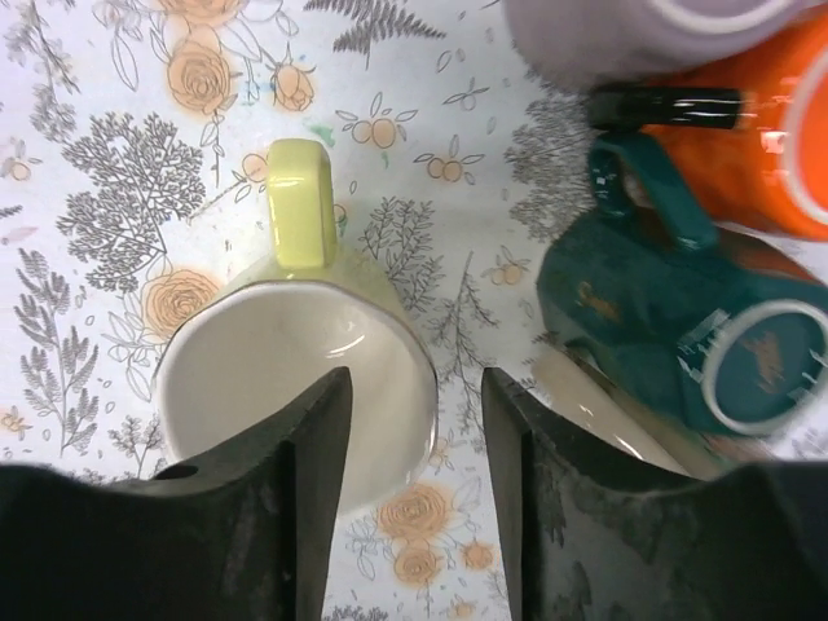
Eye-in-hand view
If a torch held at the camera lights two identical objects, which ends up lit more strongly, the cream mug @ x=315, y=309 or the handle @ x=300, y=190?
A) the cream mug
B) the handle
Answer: B)
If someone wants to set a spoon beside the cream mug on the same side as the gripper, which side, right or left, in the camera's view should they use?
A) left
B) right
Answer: B)
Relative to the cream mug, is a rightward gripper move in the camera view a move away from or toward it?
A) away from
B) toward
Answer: A)
